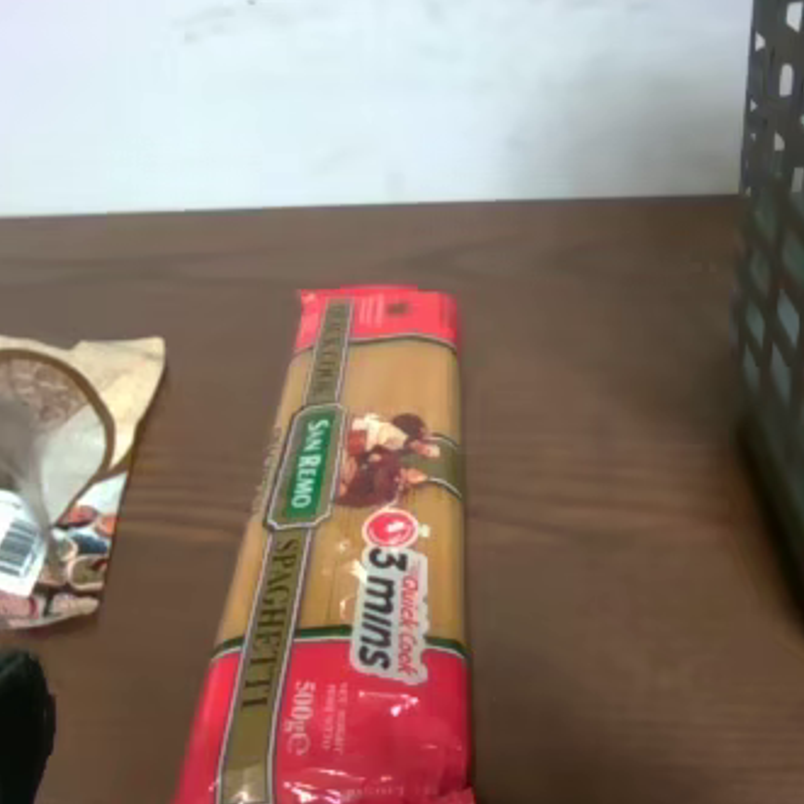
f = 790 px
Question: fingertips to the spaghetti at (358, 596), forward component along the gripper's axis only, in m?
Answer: 0.144 m

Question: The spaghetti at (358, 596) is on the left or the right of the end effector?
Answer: left

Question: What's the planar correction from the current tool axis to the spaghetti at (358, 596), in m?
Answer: left 0.022 m, then down 0.101 m

